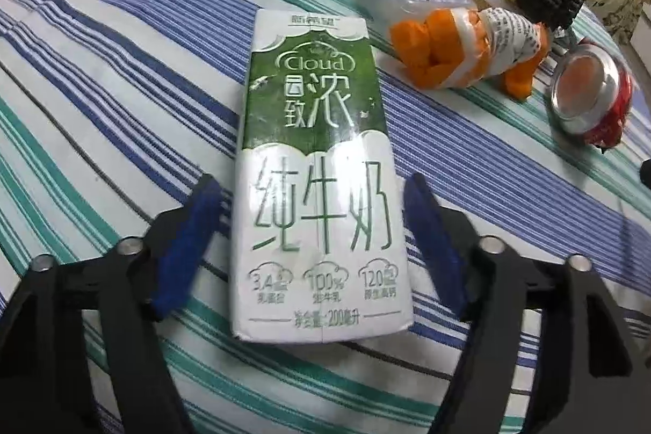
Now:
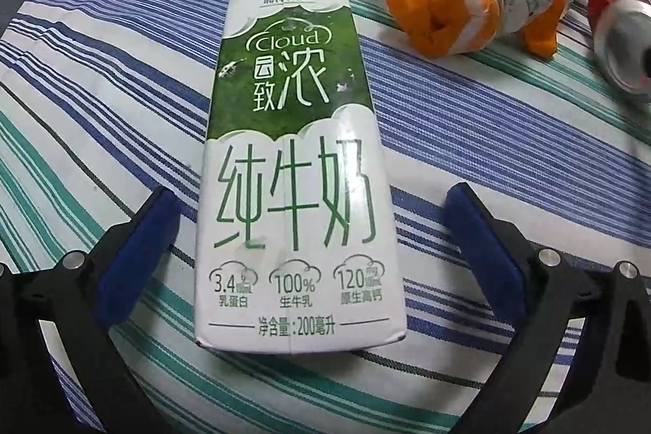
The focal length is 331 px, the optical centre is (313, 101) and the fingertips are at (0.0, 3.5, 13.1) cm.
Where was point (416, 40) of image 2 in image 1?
[412, 71]
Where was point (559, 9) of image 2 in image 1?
[539, 58]
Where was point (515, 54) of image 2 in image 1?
[494, 93]
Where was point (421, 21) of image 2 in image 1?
[420, 55]
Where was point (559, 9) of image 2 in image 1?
[540, 58]
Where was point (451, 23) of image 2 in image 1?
[447, 62]
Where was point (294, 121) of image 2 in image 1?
[323, 140]
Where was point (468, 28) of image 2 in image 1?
[460, 68]
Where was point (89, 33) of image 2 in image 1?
[91, 14]
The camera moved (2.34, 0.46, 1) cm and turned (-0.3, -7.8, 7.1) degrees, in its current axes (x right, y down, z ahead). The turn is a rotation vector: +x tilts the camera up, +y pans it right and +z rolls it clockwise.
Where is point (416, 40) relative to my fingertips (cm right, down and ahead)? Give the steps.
Same point in image 1: (412, 71)
Lens distortion: small
Corrected for the turn = (412, 71) rotated by (0.3, 7.8, -7.1) degrees = (459, 52)
Shift in x = 459 - 416 = 43 px
Pixels from centre = 459 - 313 = 146 px
Depth = (focal length * move right - pixels from centre * move ahead) / shift = (331 * 2.34 - 146 * 1) / 43 = (774.54 - 146) / 43 = 628.54 / 43 = 14.6 cm
Right of the camera ≈ 4.8 cm
Down from the camera ≈ -2.8 cm
From the fingertips = (right, down, depth) - fingertips = (4.8, -2.8, 14.6) - (0.0, 3.5, 13.1) = (4.8, -6.3, 1.5) cm
If I closed now, would that point be between the fingertips? no
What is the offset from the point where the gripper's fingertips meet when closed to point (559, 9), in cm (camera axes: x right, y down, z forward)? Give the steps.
Same point in image 1: (539, 58)
Lens distortion: too large to triangulate
Estimated depth ≈ 14.2 cm
Right of the camera ≈ 13.9 cm
Down from the camera ≈ -5.1 cm
From the fingertips = (right, down, depth) - fingertips = (13.9, -5.1, 14.2) - (0.0, 3.5, 13.1) = (13.9, -8.6, 1.1) cm
If I closed now, would that point be between the fingertips? no
